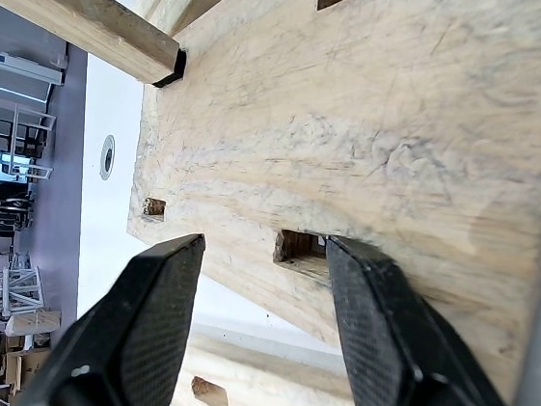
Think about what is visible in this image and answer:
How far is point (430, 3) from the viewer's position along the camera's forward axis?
8.6cm

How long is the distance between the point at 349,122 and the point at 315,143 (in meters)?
0.013

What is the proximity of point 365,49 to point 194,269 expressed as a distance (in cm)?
8.7

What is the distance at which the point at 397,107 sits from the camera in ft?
0.288

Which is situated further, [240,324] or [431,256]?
[240,324]

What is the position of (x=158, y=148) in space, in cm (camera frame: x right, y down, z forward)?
(-7.7, -3.7, 20.6)

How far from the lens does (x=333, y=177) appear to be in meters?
0.099

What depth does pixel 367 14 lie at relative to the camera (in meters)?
0.098

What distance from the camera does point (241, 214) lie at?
0.128 metres

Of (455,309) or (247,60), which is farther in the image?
(247,60)

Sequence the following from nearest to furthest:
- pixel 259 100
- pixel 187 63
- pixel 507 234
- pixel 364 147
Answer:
pixel 507 234
pixel 364 147
pixel 259 100
pixel 187 63

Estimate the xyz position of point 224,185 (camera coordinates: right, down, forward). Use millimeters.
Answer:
(-22, -8, 140)

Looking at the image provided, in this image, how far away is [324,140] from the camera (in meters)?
0.103

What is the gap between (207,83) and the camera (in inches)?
6.50

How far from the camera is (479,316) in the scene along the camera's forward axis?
2.65 inches

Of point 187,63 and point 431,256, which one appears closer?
point 431,256

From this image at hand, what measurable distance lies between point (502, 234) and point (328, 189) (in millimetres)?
49

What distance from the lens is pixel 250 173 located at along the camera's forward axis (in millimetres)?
128

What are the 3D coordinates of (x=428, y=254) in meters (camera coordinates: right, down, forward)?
(0.042, 0.014, 0.076)

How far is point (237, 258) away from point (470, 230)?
0.087 metres

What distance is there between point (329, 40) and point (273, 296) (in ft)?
0.313

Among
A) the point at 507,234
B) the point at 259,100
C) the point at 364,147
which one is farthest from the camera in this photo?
the point at 259,100
